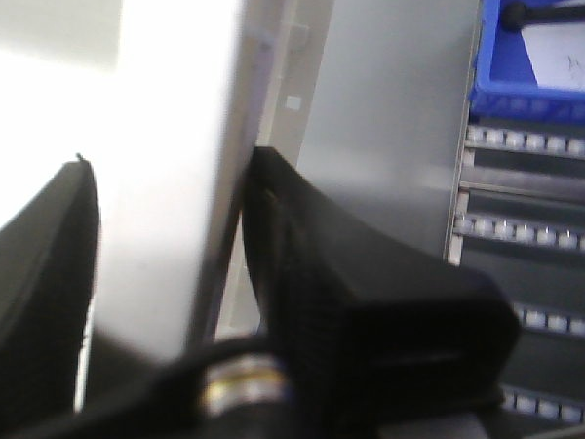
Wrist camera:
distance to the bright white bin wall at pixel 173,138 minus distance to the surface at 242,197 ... -3 cm
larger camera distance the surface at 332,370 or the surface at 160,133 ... the surface at 160,133
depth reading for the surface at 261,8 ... 8 cm
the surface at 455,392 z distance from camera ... 6 cm
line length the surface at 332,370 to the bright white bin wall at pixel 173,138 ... 5 cm
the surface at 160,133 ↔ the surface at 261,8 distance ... 3 cm
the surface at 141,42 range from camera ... 8 cm
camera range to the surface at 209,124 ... 8 cm
